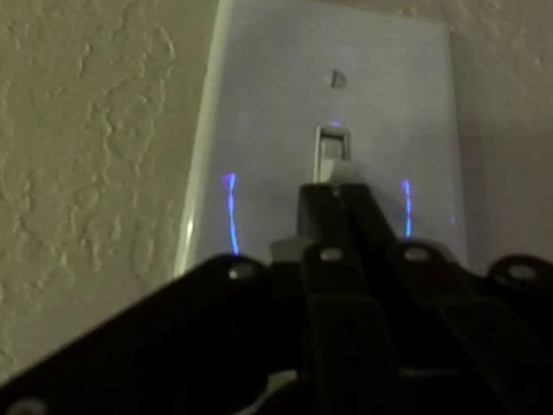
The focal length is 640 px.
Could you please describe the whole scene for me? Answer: A pale light switch plate with a single toggle is mounted on a textured, beige-looking wall. A black gripper reaches up from the bottom of the view, with its fingertips close to the toggle. Thin blue-violet marks are visible on the plate to either side of the gripper, and the image is dim and slightly blurry.
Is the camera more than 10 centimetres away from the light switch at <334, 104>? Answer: yes
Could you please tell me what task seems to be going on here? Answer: The gripper seems to be flipping a light switch.
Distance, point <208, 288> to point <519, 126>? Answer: 13.9 centimetres
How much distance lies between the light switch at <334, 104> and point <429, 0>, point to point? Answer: 6.3 centimetres
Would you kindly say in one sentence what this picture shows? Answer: The picture shows a black gripper with its fingertips at the toggle of a wall-mounted light switch.
